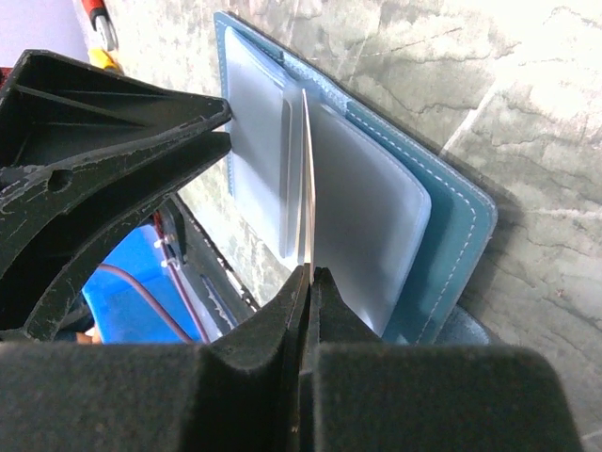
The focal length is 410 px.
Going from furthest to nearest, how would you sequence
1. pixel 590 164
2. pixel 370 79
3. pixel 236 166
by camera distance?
pixel 236 166 > pixel 370 79 > pixel 590 164

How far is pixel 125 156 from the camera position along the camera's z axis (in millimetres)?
160

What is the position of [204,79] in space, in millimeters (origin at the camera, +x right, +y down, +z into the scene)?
(-56, -85, 241)

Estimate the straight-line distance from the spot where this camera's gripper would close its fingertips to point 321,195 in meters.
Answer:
0.03

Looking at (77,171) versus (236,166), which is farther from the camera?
(236,166)

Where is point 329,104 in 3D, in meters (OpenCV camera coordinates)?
(0.010, -0.040, 0.134)

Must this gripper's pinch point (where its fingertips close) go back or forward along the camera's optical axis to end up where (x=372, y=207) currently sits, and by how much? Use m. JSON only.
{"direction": "back", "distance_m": 0.021}

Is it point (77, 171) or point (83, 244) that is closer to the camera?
point (77, 171)

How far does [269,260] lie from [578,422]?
0.18m

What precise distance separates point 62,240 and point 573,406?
0.601 ft

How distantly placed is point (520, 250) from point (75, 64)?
0.18 meters

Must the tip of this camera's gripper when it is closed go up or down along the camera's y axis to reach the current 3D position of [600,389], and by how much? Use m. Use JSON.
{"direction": "down", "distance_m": 0.020}

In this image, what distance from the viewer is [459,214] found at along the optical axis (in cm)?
10.3

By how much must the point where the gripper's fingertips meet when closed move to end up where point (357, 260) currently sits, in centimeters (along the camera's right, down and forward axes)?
(1.6, -0.6, -0.6)

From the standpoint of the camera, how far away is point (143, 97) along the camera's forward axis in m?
0.18

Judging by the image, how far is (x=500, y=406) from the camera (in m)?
0.03

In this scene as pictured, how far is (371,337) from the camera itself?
0.273ft

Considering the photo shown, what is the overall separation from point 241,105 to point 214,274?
231 mm

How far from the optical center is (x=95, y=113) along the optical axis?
0.17 metres

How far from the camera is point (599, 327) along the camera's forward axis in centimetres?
8.5

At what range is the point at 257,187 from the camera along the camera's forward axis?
200mm

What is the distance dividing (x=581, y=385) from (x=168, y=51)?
29.1 cm

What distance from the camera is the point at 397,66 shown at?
111mm

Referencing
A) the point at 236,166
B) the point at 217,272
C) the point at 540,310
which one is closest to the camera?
the point at 540,310

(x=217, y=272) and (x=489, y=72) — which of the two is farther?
(x=217, y=272)

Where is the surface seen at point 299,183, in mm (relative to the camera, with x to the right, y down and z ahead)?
(0, -17, 166)

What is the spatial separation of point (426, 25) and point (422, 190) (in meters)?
0.04
